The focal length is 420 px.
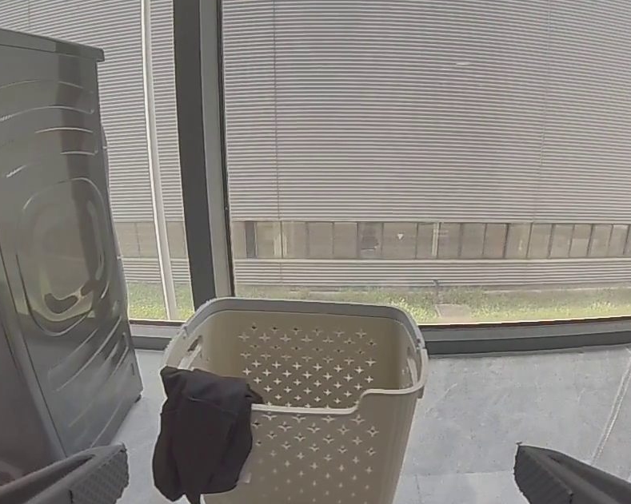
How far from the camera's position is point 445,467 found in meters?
0.798

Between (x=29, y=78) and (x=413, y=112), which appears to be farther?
(x=413, y=112)

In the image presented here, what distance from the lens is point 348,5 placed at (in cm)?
92.7

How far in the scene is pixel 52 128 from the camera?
62.6 centimetres

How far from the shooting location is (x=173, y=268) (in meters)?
1.195

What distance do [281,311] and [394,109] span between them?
1.974 feet

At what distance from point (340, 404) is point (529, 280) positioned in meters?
0.749

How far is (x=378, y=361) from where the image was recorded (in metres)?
0.767

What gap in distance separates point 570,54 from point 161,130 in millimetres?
1139

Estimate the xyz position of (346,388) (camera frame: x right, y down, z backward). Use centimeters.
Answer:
(6.2, 27.1, -80.0)

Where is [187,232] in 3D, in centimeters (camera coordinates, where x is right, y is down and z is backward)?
(-32.0, -4.8, -101.2)

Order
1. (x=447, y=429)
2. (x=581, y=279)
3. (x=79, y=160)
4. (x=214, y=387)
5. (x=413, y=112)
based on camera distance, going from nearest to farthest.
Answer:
(x=214, y=387), (x=79, y=160), (x=447, y=429), (x=413, y=112), (x=581, y=279)

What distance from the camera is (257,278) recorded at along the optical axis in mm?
1194

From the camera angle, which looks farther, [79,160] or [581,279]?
[581,279]

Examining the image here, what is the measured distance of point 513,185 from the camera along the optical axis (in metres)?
1.092

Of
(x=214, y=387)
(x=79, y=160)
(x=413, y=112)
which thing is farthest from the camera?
(x=413, y=112)

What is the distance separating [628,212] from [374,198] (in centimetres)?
82.3

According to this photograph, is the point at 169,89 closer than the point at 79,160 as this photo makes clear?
No

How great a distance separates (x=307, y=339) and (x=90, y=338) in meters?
0.439

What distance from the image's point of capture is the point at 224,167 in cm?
107.8

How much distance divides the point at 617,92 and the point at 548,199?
1.257 feet

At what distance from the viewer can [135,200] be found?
1.122 m

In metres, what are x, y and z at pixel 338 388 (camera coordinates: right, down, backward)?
(0.046, 0.272, -0.802)
